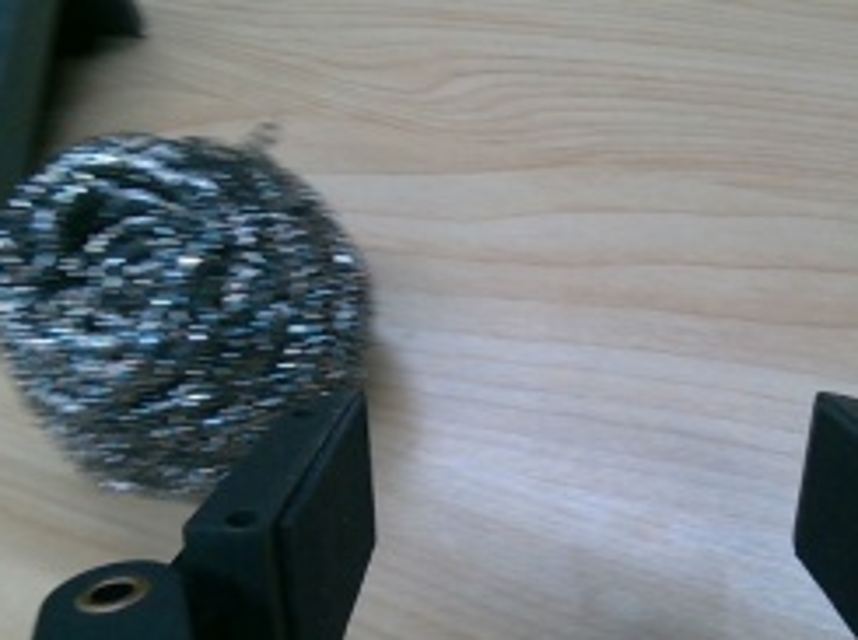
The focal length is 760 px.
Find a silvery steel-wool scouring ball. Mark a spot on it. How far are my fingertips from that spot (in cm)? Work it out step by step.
Where the fingertips would meet: at (584, 463), depth ≈ 11.2 cm
Silvery steel-wool scouring ball: at (162, 278), depth ≈ 12.0 cm
Forward = object depth - fingertip depth = 12.0 - 11.2 = 0.8 cm
Right of the fingertips ≈ -6.6 cm
Down from the fingertips ≈ -2.9 cm
Total distance = √(forward² + right² + down²) = √(0.8² + (-6.6)² + (-2.9)²) = 7.3 cm
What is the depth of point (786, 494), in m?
0.146
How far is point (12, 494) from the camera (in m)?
0.154
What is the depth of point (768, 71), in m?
0.202
